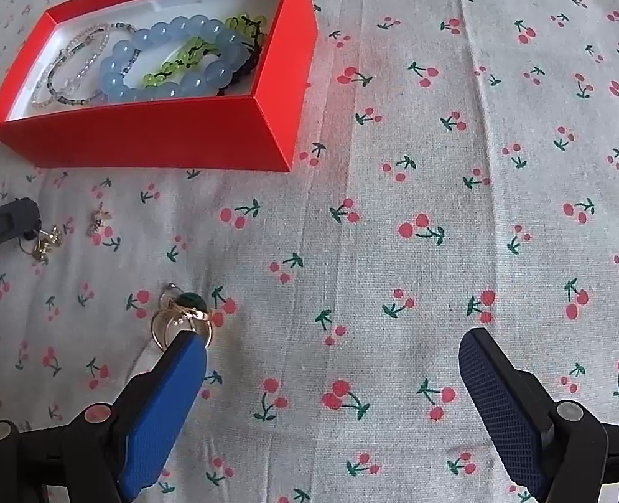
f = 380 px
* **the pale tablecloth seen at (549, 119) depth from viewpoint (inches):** 6.1
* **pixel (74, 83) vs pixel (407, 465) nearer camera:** pixel (407, 465)
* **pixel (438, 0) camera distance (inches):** 7.1
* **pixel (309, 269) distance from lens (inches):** 6.3
